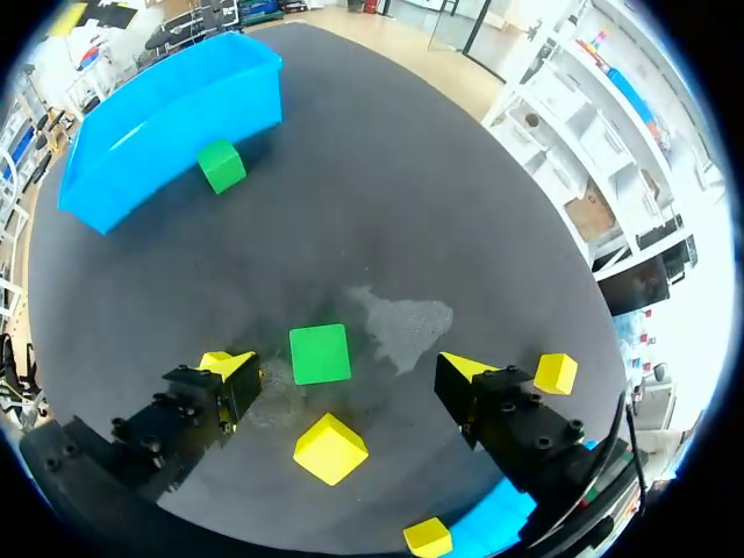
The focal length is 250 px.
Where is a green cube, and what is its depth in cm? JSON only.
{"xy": [320, 355], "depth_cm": 11.8}
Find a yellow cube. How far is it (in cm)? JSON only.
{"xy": [331, 449], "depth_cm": 10.2}
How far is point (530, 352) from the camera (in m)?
0.162
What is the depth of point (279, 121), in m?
0.198
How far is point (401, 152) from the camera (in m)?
0.203
